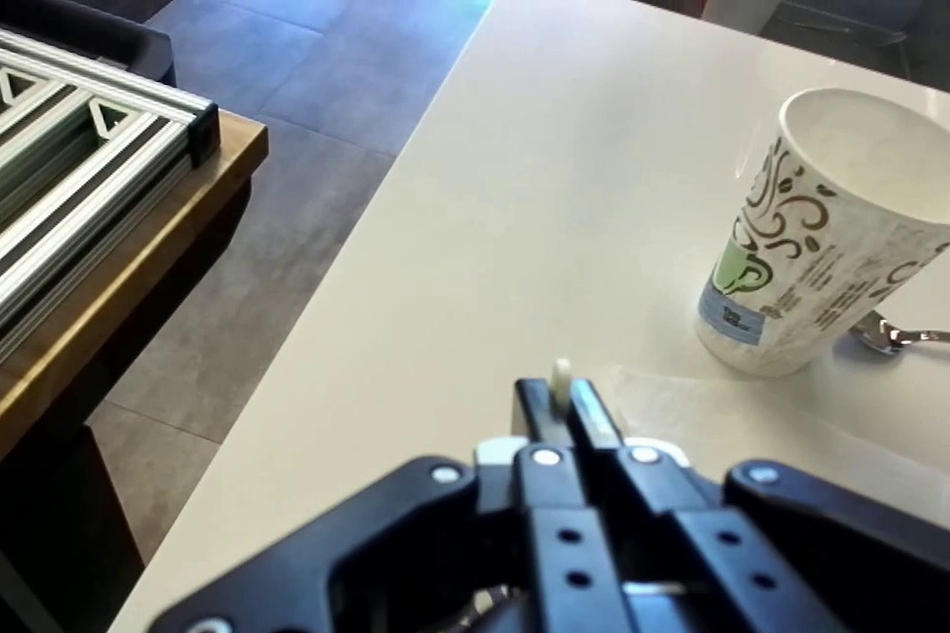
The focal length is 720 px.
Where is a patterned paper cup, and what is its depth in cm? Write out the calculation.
Location: (840, 234)
Edges: (767, 152), (883, 300)
Span in the image = √((883 - 767)² + (300 - 152)²) = 188 px
Physical span ≈ 7.8 cm
Distance from the camera = focal length × physical span / span in the image = 720 × 7.8 / 188 = 29.9 cm
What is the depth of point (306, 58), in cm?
200.9
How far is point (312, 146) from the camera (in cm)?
177.5
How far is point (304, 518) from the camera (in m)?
0.274
